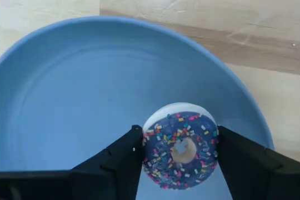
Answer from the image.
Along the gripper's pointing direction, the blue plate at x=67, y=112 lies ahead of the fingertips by 25 mm.
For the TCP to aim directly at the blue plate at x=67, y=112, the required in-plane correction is 80 mm to the left and 2 mm up.
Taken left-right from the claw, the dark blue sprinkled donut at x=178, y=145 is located 2 mm to the left.
